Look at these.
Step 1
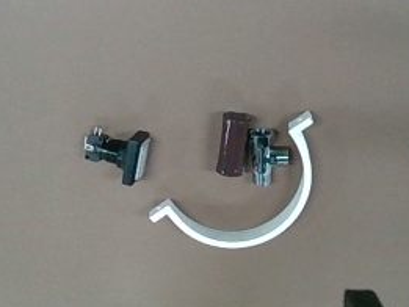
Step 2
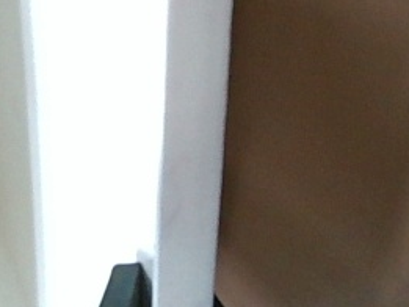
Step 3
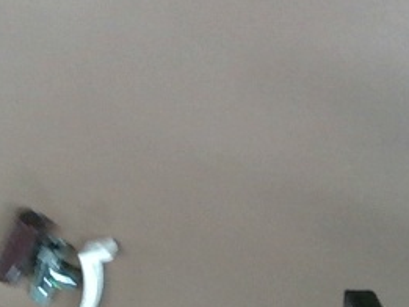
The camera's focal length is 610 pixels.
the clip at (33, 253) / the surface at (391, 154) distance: 31.9cm
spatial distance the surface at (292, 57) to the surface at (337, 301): 22.6cm
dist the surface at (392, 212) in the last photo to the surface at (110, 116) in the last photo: 25.6cm
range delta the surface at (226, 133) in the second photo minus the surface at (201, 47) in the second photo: 17.3cm
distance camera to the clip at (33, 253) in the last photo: 53.9cm
